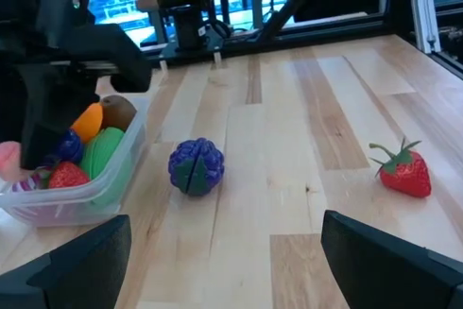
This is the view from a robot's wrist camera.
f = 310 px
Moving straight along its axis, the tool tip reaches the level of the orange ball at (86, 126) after 19 centimeters.
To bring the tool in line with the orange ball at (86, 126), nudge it left.
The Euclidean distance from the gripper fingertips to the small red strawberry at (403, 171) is 18 centimeters.
